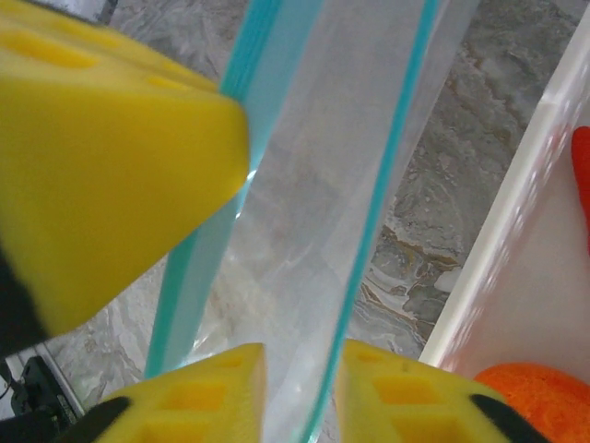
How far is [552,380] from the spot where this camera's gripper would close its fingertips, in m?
0.130

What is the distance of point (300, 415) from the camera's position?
24.0 cm

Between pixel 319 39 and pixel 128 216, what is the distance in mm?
285

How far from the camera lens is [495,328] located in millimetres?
191

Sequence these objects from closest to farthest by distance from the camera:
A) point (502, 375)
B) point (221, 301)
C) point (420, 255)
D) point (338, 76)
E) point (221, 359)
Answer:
point (221, 359) → point (502, 375) → point (420, 255) → point (338, 76) → point (221, 301)

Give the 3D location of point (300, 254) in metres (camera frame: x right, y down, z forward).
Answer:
(0.003, 0.024, 0.266)

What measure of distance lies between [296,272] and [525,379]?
0.496 feet

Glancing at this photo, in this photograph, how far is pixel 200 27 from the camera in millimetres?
373

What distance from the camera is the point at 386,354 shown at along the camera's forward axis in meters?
0.081

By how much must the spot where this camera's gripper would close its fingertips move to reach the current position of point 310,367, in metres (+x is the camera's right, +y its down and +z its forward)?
(0.008, 0.063, 0.149)

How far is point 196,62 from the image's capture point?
367mm

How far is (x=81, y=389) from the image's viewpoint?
379 millimetres

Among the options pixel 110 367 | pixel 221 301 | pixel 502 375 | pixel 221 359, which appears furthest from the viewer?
pixel 110 367

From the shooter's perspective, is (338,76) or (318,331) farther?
(338,76)

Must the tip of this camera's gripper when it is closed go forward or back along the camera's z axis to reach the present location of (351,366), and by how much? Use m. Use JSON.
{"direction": "back", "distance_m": 0.019}

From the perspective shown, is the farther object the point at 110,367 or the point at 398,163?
the point at 110,367

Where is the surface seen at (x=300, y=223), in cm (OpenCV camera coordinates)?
(0.4, 0.1, 27.0)

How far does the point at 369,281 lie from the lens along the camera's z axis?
0.772ft

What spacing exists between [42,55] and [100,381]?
400mm

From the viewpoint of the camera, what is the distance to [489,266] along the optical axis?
0.440 ft

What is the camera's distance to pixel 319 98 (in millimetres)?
280

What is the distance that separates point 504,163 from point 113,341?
37.6 centimetres

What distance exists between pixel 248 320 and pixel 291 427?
0.265 ft

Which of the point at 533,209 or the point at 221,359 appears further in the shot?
the point at 533,209

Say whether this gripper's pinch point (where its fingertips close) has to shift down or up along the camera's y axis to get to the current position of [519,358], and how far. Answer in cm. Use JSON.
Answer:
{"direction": "down", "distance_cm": 3.5}

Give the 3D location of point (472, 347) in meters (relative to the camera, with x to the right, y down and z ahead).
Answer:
(0.096, 0.068, 0.195)

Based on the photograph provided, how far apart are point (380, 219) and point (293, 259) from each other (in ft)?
0.235
